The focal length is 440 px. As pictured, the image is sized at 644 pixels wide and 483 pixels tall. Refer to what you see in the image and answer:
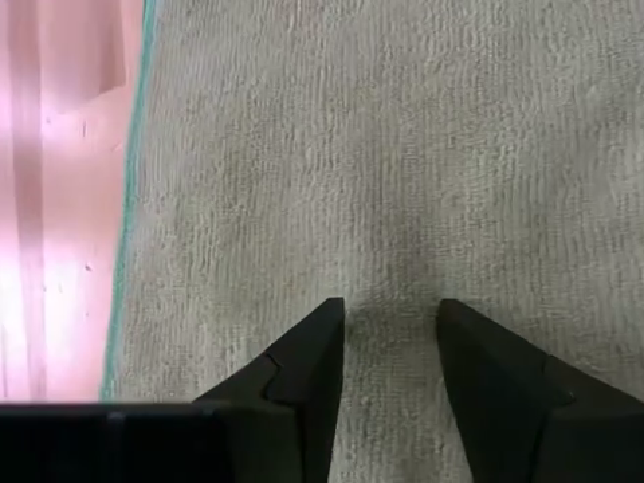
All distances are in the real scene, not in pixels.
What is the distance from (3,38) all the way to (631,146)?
23.1cm

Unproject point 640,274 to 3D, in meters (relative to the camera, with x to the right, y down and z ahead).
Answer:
(0.069, 0.007, 0.088)

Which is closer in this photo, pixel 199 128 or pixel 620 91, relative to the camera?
pixel 620 91

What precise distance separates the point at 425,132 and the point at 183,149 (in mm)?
77

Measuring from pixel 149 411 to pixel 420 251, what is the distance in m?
0.08

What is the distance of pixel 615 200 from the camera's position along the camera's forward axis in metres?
0.09

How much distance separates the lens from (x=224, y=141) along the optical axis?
137 mm

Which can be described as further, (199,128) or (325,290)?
(199,128)

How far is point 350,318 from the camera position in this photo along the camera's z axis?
0.11 meters

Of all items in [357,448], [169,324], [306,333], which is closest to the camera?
[306,333]

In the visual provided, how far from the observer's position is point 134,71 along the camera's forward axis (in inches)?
6.19

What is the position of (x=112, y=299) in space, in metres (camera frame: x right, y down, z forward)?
(-0.066, 0.018, 0.142)

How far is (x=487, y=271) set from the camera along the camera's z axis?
0.329 ft

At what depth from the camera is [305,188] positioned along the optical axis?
123mm

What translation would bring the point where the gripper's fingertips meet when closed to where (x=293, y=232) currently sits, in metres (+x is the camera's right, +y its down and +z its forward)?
(-0.028, -0.022, 0.014)

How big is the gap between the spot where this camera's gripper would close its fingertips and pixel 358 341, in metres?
0.01

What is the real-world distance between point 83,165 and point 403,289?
4.74 inches

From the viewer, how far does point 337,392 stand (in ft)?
0.30

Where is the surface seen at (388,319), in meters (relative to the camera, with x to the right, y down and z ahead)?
(0.017, 0.020, 0.107)

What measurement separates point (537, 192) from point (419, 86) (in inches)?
1.67

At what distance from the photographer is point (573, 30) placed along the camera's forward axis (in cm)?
10.3

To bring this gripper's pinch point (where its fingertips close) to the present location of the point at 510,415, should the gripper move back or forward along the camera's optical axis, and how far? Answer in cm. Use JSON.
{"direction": "back", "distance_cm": 4.3}

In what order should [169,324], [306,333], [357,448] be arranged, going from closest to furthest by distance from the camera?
[306,333], [357,448], [169,324]

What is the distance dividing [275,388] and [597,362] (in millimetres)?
71

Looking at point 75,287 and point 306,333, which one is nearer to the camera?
point 306,333

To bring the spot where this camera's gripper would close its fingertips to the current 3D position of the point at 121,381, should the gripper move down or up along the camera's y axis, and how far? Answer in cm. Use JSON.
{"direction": "down", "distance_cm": 2.2}

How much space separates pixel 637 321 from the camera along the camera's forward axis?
8.6 centimetres
